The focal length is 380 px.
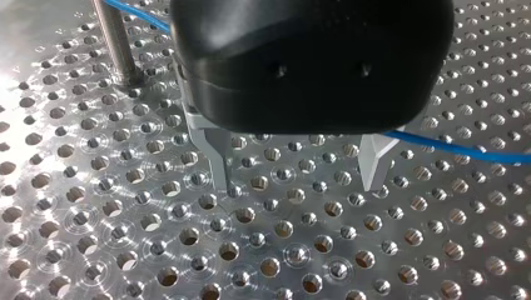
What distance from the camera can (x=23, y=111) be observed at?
0.213 m

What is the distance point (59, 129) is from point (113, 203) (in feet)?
0.191

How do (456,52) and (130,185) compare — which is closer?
(130,185)

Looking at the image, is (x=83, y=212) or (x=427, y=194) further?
(x=427, y=194)

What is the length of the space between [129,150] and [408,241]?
15.0cm

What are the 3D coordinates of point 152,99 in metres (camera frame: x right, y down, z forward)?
(-0.069, -0.037, 0.225)

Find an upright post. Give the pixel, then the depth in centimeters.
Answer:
(117, 46), 20.9 centimeters

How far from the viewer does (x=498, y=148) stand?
224mm

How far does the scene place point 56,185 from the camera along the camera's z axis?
18.9 cm

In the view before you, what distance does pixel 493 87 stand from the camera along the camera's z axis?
253 mm

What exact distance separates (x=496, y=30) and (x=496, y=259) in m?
0.192

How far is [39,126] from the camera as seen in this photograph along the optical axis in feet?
0.683

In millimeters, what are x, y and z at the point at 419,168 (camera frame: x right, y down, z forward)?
(83, 3, 212)

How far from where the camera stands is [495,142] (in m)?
0.228

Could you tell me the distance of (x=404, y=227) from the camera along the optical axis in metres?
0.190

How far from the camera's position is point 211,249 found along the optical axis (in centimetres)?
17.6

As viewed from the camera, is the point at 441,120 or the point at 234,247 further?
the point at 441,120

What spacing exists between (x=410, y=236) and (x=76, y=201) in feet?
0.540
